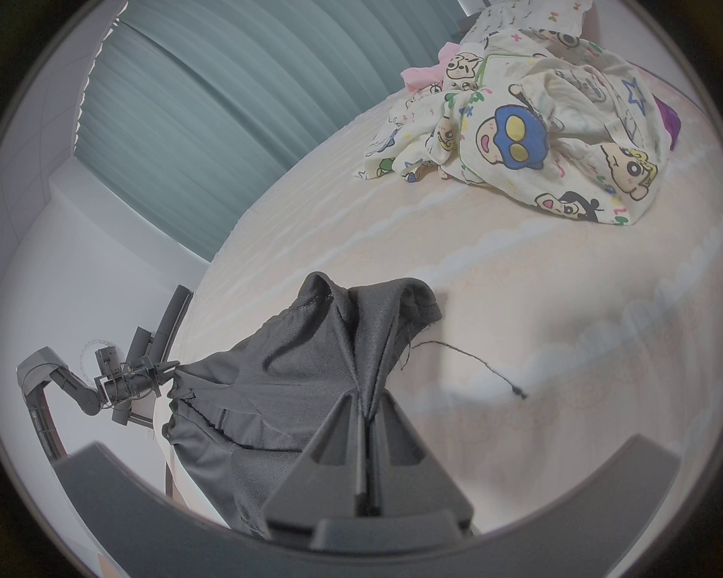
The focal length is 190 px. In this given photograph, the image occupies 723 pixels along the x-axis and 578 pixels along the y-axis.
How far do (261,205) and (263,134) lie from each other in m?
0.72

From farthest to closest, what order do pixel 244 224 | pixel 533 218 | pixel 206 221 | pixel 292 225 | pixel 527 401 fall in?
pixel 206 221
pixel 244 224
pixel 292 225
pixel 533 218
pixel 527 401

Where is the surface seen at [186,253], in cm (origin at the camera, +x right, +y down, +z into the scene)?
(-211.1, -43.2, 185.3)

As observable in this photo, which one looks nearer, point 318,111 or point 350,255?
point 350,255

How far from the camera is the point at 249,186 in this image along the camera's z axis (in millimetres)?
1379

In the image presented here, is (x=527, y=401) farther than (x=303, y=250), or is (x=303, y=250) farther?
(x=303, y=250)

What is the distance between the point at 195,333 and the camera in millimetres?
483

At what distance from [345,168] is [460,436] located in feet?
1.42

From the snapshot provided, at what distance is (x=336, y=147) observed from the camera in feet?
1.88

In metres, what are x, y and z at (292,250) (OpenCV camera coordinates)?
(-0.106, -0.060, 0.291)

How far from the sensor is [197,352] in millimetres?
389

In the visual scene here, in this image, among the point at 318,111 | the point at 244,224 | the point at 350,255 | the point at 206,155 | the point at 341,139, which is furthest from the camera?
the point at 206,155

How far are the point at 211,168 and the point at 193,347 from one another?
5.195ft

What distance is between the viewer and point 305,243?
274 millimetres

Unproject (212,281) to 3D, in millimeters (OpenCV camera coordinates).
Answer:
(-602, -32, 677)

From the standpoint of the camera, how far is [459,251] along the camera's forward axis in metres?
0.12

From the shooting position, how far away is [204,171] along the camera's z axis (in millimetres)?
1202

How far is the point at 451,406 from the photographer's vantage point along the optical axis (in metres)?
0.08

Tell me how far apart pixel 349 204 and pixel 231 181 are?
5.601ft

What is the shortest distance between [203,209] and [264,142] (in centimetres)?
95.4

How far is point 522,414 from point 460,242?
109mm

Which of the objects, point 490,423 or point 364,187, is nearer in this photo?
point 490,423

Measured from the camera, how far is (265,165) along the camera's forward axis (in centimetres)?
125.3
